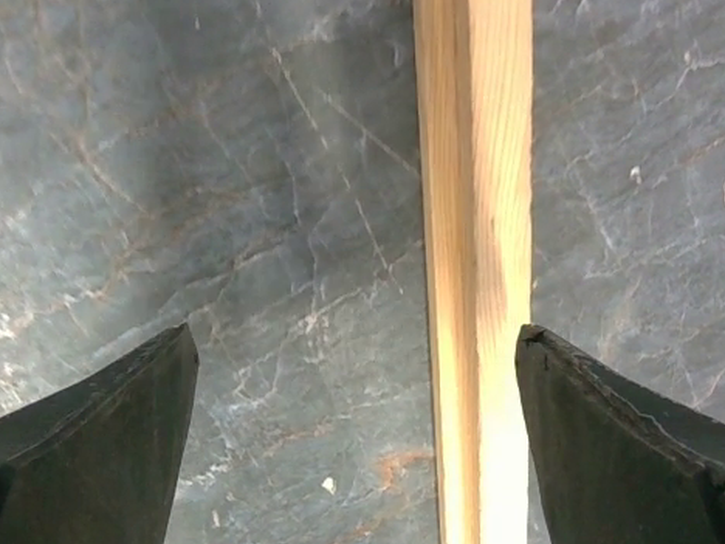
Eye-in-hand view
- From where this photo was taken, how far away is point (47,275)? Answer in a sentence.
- Its depth is about 0.155 m.
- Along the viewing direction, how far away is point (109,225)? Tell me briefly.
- 0.154 m.
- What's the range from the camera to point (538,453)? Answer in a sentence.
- It's about 0.134 m away.
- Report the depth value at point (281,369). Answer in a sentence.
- Point (281,369) sits about 0.177 m away.
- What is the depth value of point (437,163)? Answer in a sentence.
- I'd say 0.162 m.
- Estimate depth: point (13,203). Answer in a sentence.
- It's 0.148 m away.
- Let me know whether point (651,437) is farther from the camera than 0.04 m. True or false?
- True
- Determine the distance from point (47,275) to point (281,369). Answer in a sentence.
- That's roughly 0.062 m.
